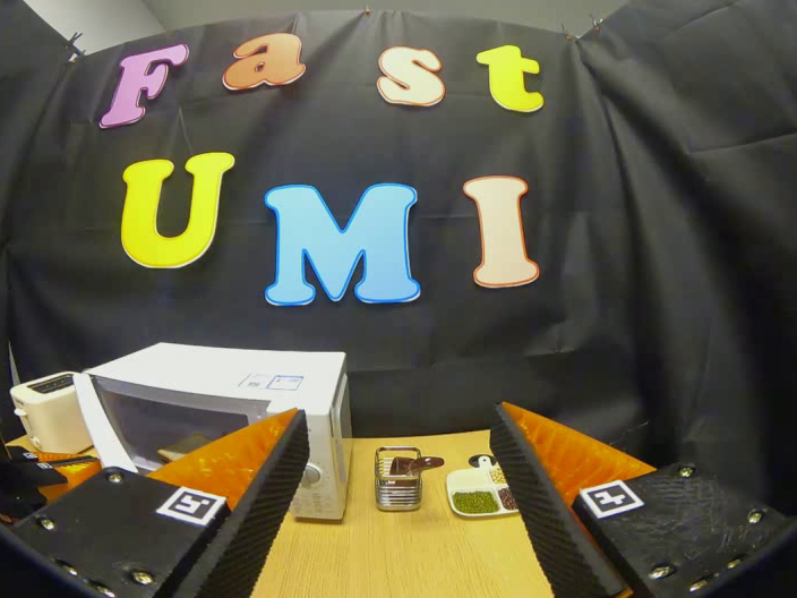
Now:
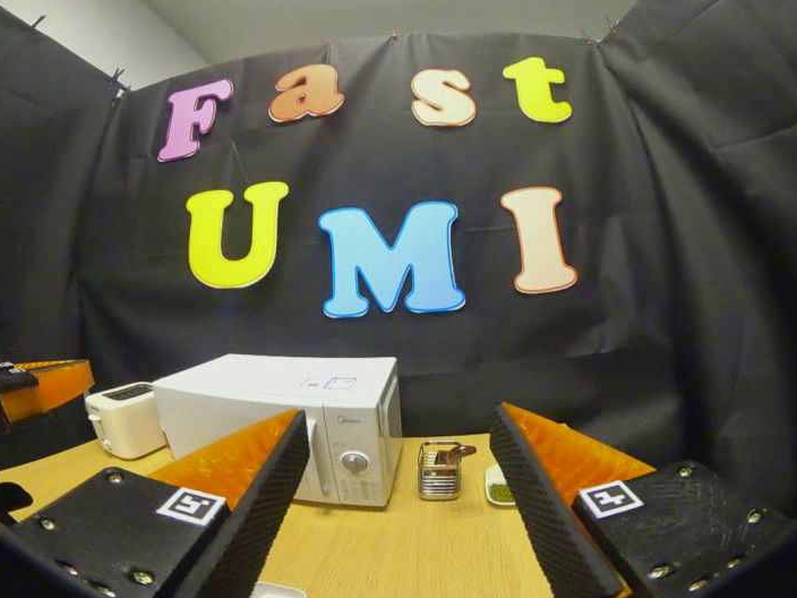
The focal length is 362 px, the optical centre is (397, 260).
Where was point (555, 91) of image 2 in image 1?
[528, 81]
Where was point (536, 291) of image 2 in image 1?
[496, 285]
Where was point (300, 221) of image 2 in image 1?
[245, 197]
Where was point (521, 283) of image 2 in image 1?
[480, 276]
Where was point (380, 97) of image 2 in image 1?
[344, 72]
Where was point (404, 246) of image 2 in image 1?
[357, 229]
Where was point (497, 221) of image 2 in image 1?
[458, 209]
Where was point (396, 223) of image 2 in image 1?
[350, 205]
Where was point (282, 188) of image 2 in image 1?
[227, 160]
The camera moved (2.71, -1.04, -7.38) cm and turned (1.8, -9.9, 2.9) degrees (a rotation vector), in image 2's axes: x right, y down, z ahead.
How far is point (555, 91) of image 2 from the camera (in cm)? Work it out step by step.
Match in image 1: (528, 81)
Lens distortion: too large to triangulate
Depth by eye ≈ 91.2 cm
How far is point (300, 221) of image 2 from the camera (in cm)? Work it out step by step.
Match in image 1: (245, 197)
Lens distortion: too large to triangulate
Depth by eye ≈ 89.2 cm
